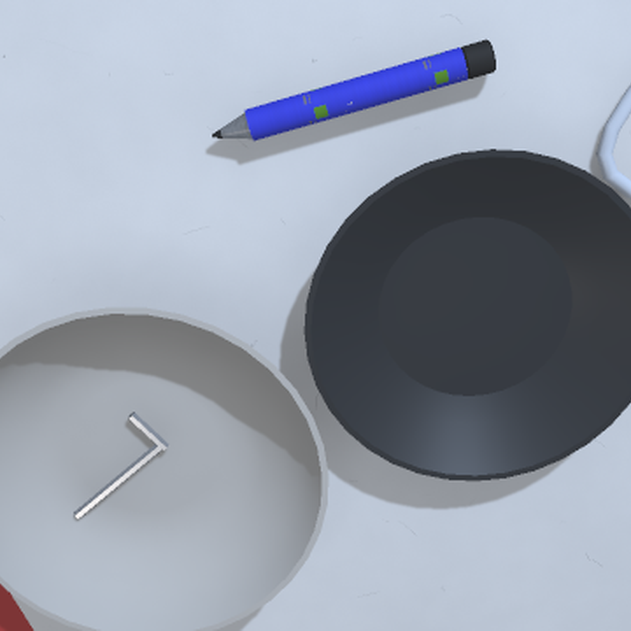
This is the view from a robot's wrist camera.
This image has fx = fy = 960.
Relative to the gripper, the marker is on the right.
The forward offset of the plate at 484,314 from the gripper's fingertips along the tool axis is 307 millimeters.
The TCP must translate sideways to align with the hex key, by 71 millimeters left.
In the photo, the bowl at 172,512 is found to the left of the gripper.
